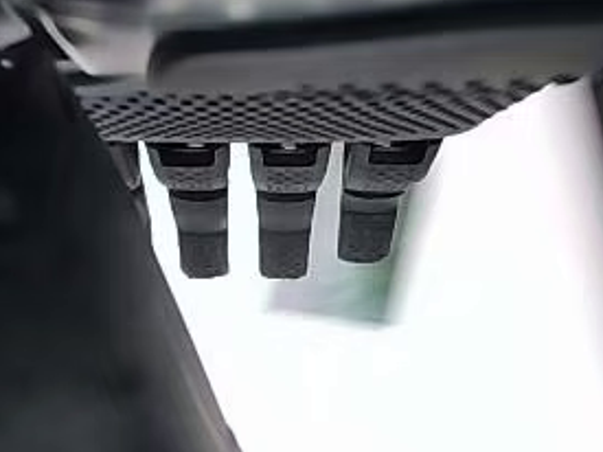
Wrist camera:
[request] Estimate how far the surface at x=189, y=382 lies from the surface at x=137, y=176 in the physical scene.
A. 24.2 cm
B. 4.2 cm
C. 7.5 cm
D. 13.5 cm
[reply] C
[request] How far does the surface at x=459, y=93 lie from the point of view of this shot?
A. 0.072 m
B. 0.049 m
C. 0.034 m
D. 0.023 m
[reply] A
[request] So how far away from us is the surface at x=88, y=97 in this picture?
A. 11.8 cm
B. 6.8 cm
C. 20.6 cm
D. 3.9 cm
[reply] B
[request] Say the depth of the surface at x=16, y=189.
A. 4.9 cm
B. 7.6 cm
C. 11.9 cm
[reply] A
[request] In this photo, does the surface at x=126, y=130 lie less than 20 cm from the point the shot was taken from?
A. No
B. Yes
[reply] B
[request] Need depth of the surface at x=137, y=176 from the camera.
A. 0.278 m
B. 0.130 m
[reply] B
